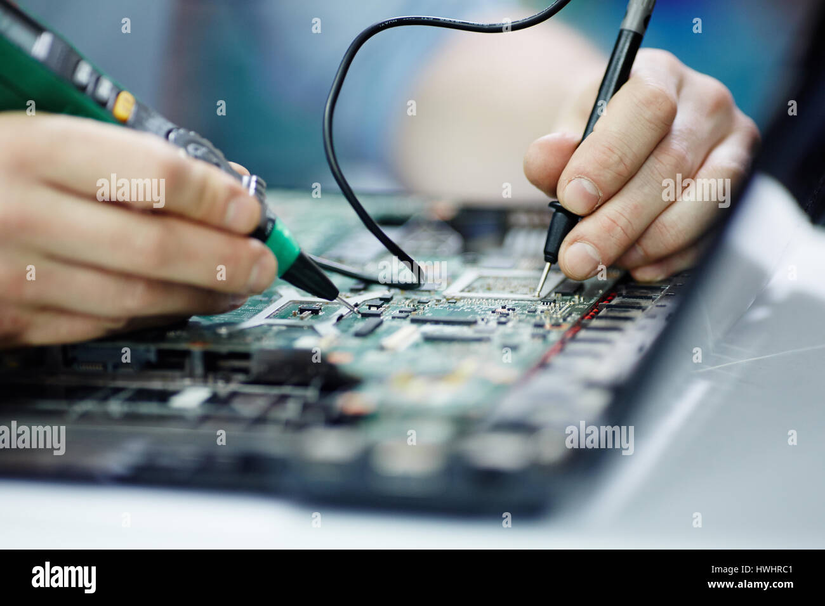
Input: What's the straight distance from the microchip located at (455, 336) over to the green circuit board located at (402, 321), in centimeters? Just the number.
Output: 2.6
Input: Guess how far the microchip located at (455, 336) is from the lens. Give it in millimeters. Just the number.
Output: 307
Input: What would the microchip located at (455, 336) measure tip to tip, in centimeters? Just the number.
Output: 2.2
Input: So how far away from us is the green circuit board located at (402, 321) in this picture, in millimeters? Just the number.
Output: 326
